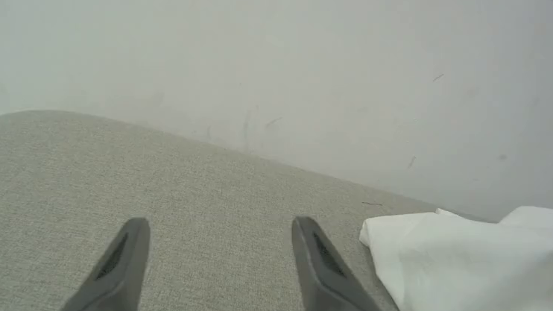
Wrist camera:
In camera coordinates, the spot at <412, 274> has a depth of 247 millimeters.
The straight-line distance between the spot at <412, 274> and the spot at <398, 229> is 34 millimeters.
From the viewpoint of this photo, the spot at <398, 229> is 270 millimeters away.
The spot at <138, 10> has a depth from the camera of 504 millimeters.
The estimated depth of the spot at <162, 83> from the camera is 554 millimeters.
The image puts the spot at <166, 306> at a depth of 206 millimeters.
